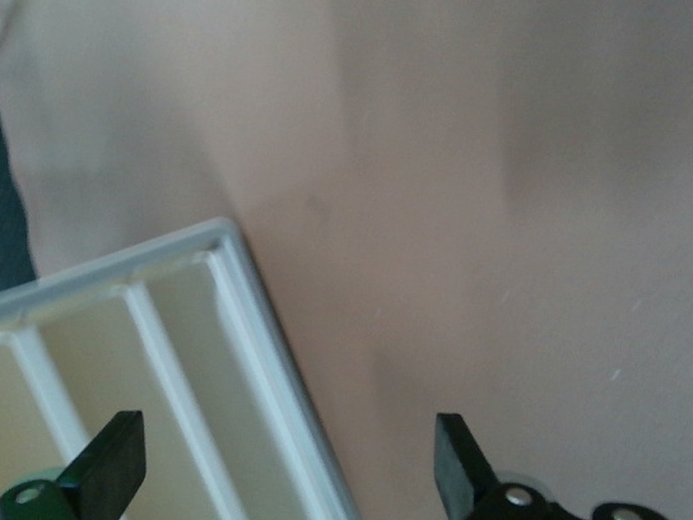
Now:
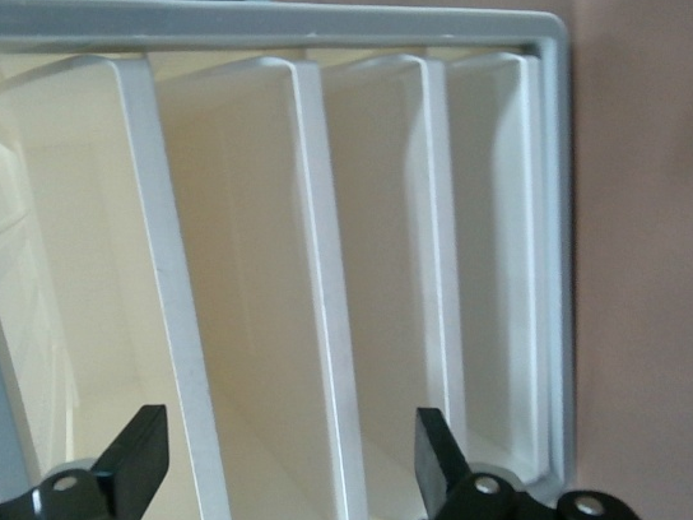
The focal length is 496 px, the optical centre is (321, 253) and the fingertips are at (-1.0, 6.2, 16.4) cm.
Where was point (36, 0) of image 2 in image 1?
out of view
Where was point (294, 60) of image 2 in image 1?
[15, 329]
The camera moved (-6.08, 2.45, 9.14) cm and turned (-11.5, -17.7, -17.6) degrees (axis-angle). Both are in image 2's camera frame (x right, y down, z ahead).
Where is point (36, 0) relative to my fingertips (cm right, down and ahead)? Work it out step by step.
Same point in image 1: out of view, so can't triangulate
Depth ≈ 15.0 cm
Right of the camera ≈ -8.7 cm
Down from the camera ≈ -7.8 cm
Offset = (right, down, depth) - fingertips = (-8.7, -7.8, 15.0) - (-1.0, 6.2, 16.4) = (-7.7, -14.0, -1.4) cm
If I closed now, would that point be between the fingertips? no
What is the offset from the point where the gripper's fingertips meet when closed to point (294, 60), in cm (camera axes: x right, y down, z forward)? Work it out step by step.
Same point in image 1: (15, 329)
Lens distortion: small
With the camera's turn undone = (15, 329) rotated by (11.5, 17.7, 17.6) degrees = (202, 164)
Parallax in y = 164 - 60 = 104 px
Pixels from centre = 164 - 253 = -89 px
Depth = (focal length × move down - pixels from centre × move ahead) / parallax = (496 × 2.45 - (-89) × 9.14) / 104 = (1215.2 - (-813.46)) / 104 = 2028.66 / 104 = 19.5 cm
Right of the camera = (x - centre x) × depth / focal length = (294 - 321) × 19.5 / 496 = -1.1 cm
Down from the camera = (y - centre y) × depth / focal length = (60 - 253) × 19.5 / 496 = -7.6 cm
Offset = (right, down, depth) - fingertips = (-1.1, -7.6, 19.5) - (-1.0, 6.2, 16.4) = (-0.1, -13.8, 3.1) cm
If I closed now, would that point be between the fingertips? no
